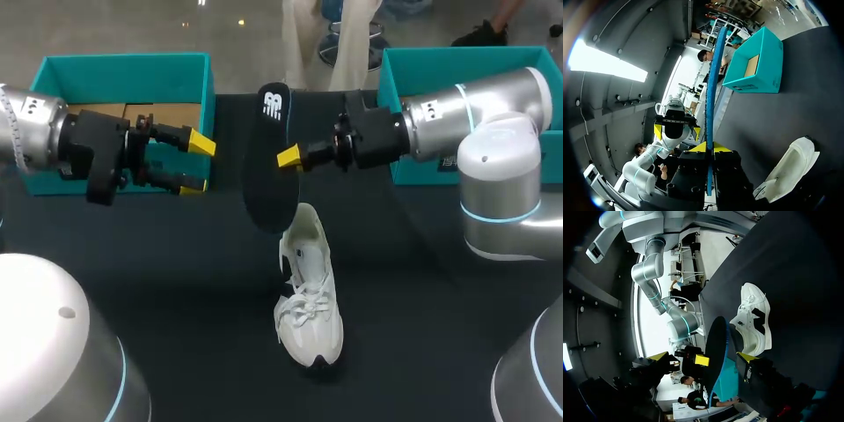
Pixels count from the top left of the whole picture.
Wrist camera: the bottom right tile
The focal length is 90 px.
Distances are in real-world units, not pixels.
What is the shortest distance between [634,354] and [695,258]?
4.67 metres

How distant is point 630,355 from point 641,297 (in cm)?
220.1

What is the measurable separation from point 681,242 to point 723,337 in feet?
14.83

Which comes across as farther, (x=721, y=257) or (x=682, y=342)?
(x=721, y=257)

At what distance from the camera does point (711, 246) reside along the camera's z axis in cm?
205.6

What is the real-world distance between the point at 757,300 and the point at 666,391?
14.459 ft

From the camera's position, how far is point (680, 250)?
2992 mm

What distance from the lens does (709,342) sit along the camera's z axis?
238mm

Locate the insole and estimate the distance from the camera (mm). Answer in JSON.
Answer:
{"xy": [716, 349], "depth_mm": 191}

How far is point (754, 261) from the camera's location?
0.949ft

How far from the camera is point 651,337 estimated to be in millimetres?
2927

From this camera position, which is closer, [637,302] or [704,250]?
[704,250]

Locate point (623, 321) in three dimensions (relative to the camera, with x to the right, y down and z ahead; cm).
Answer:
(-278.5, 8.2, 237.0)

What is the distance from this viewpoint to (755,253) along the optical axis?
271 mm

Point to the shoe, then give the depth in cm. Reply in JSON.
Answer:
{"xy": [753, 321], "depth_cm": 28.1}

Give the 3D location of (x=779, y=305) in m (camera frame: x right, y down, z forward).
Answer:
(0.262, -0.044, 0.234)

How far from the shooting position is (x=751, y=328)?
0.27 metres

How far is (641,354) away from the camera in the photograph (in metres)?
2.48

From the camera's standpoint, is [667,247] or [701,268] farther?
[701,268]
